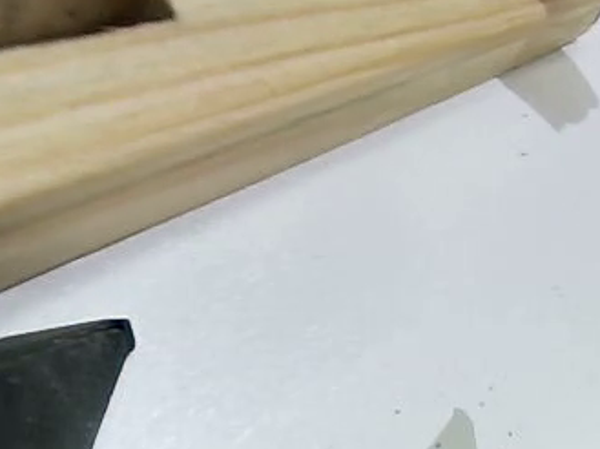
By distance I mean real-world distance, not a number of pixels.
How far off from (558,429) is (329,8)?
0.375ft

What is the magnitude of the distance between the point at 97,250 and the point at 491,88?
0.131m

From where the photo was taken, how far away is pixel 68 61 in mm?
96

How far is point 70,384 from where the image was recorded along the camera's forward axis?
0.266 ft

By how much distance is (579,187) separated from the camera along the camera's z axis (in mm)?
177

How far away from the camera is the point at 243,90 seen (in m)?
0.107

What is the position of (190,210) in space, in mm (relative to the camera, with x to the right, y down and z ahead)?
(-22, -2, 122)

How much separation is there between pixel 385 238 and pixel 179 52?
6.1cm

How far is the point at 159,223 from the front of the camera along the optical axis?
0.118 m

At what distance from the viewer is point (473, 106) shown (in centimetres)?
17.3

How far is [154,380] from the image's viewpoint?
103 mm

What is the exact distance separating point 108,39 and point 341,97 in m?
0.043

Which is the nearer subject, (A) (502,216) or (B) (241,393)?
(B) (241,393)

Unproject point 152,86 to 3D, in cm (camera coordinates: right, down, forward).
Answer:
(-2.3, -2.2, 10.0)

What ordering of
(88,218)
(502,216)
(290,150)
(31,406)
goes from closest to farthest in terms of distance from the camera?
(31,406) → (88,218) → (290,150) → (502,216)

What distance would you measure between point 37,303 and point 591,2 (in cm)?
18.9

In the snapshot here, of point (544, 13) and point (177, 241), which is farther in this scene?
point (544, 13)

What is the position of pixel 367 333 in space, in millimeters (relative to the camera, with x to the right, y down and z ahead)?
(15, 24, 122)

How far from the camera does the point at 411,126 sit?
0.158m

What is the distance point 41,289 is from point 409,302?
0.245ft

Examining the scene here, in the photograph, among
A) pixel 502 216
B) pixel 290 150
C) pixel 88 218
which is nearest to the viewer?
pixel 88 218

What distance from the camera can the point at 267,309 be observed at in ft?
0.383

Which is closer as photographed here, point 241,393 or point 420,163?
point 241,393
